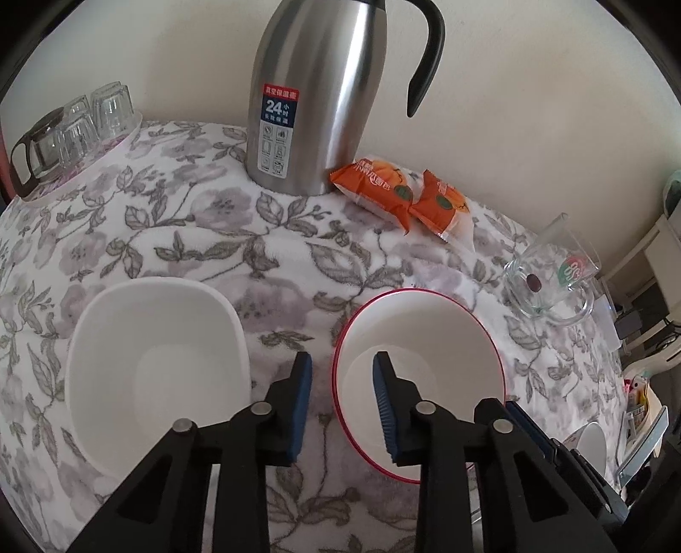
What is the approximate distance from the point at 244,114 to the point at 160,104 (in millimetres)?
183

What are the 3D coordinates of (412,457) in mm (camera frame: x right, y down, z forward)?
(23, 52, 67)

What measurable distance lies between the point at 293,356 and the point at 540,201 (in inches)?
19.55

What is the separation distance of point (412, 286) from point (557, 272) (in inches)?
6.70

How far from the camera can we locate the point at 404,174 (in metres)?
0.27

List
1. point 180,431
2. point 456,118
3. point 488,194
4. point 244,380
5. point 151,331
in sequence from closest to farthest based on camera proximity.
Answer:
point 180,431
point 244,380
point 151,331
point 456,118
point 488,194

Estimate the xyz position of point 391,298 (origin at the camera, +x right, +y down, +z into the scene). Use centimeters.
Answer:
(3.3, 0.4, 16.1)

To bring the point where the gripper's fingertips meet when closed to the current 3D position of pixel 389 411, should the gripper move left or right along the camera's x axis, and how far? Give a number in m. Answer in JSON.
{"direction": "right", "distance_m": 0.019}

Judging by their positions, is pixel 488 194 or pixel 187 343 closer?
pixel 187 343

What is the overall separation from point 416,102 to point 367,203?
0.12 meters

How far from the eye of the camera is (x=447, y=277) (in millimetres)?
250

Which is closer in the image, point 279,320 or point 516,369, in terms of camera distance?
point 279,320

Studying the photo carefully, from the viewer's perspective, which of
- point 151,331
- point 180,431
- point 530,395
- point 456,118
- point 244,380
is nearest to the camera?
point 180,431

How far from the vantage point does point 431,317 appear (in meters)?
0.17

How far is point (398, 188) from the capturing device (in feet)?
0.84

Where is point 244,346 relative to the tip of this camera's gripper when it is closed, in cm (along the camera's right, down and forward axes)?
(-4.4, -0.9, -1.4)

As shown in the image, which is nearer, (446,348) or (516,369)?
(446,348)

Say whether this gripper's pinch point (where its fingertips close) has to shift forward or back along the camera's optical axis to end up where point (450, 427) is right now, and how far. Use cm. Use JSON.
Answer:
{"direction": "back", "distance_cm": 6.2}

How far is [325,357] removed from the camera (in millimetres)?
185

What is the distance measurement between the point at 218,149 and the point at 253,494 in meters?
0.37

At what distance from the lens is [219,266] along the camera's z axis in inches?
7.91

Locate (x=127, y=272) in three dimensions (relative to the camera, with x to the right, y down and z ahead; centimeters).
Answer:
(-18.7, -1.8, 17.4)

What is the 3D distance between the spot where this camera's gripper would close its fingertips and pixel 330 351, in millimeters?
59

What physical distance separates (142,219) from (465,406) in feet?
1.09

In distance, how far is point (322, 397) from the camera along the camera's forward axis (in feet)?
0.56

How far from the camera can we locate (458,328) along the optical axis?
16.8cm

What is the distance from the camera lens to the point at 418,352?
0.632ft
